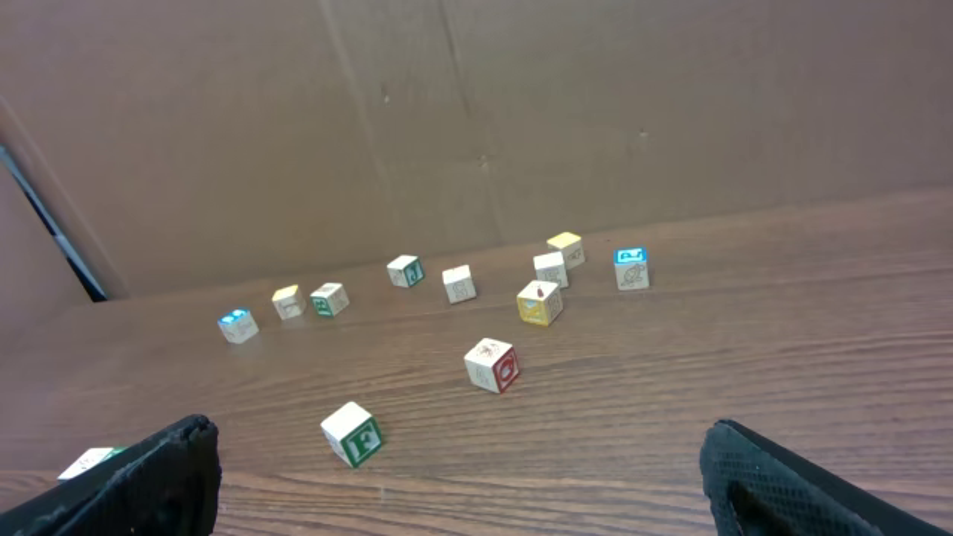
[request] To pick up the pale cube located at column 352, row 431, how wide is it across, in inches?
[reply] approx. 1.5 inches
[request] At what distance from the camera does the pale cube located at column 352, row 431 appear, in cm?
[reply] approx. 34.8 centimetres
